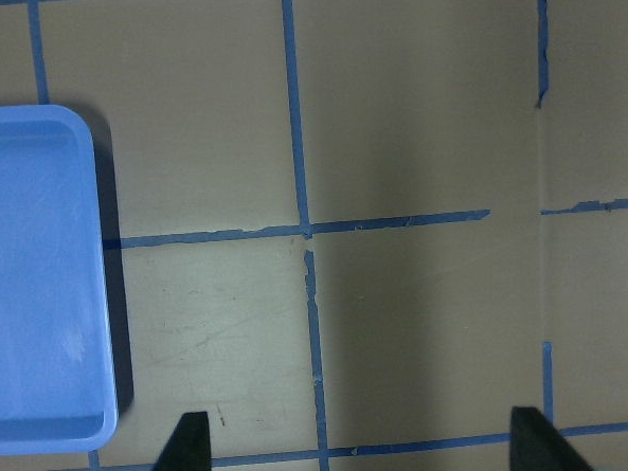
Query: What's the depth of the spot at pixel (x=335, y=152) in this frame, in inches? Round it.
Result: ~19 in
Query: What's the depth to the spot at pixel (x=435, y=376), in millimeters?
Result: ~507 mm
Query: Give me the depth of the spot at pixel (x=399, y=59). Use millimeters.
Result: ~472 mm
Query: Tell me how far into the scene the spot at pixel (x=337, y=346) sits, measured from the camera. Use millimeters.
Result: ~502 mm
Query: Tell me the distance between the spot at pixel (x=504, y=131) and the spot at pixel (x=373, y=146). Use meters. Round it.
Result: ~0.13 m
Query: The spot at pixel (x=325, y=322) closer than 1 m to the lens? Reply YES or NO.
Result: YES
